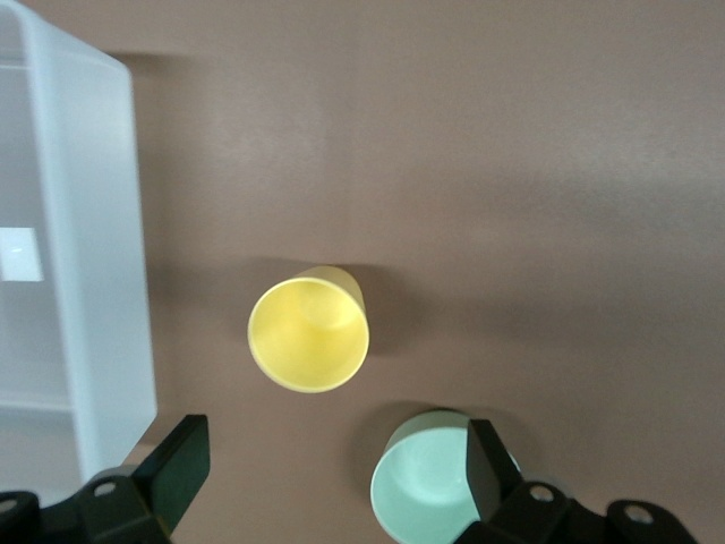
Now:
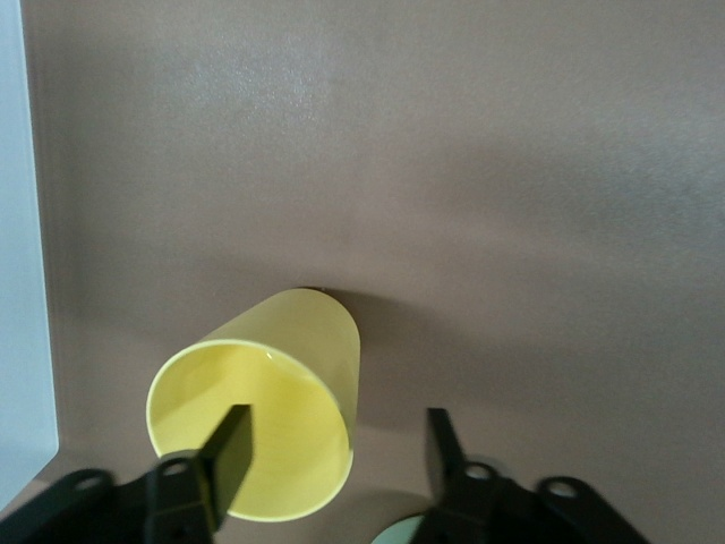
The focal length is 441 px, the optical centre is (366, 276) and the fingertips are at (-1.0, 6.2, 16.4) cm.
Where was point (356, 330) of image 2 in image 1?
[359, 288]
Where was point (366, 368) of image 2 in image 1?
[369, 315]
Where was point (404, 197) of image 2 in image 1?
[378, 201]
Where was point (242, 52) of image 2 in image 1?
[270, 127]
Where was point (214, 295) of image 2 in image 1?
[262, 279]
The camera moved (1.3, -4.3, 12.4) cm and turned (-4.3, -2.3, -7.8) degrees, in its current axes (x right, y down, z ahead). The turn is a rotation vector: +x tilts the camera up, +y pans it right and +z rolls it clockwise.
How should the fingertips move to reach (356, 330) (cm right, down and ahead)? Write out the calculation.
Match in image 1: (359, 288)
Lens distortion: small
With the camera's turn undone = (359, 288) rotated by (4.3, 2.3, 7.8) degrees = (377, 255)
Parallax in y = 255 - 330 = -75 px
Pixels from centre = 255 - 276 = -21 px
Depth = (focal length * move down - pixels from centre * move ahead) / parallax = (441 * (-4.3) - (-21) * 12.4) / (-75) = (-1896.3 - (-260.4)) / (-75) = -1635.9 / (-75) = 21.8 cm
Right of the camera = (x - centre x) * depth / focal length = (356 - 366) * 21.8 / 441 = -0.5 cm
Down from the camera = (y - centre y) * depth / focal length = (330 - 276) * 21.8 / 441 = 2.7 cm
From the fingertips = (right, down, depth) - fingertips = (-0.5, 2.7, 21.8) - (-1.0, 6.2, 16.4) = (0.5, -3.5, 5.4) cm
Between the fingers? no
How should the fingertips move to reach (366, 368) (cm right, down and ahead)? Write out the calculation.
Match in image 1: (369, 315)
Lens distortion: small
With the camera's turn undone = (369, 315) rotated by (4.3, 2.3, 7.8) degrees = (384, 283)
Parallax in y = 283 - 368 = -85 px
Pixels from centre = 283 - 276 = 7 px
Depth = (focal length * move down - pixels from centre * move ahead) / parallax = (441 * (-4.3) - 7 * 12.4) / (-85) = (-1896.3 - 86.8) / (-85) = -1983.1 / (-85) = 23.3 cm
Right of the camera = (x - centre x) * depth / focal length = (366 - 366) * 23.3 / 441 = 0.0 cm
Down from the camera = (y - centre y) * depth / focal length = (368 - 276) * 23.3 / 441 = 4.9 cm
From the fingertips = (right, down, depth) - fingertips = (0.0, 4.9, 23.3) - (-1.0, 6.2, 16.4) = (1.0, -1.3, 6.9) cm
Between the fingers? no
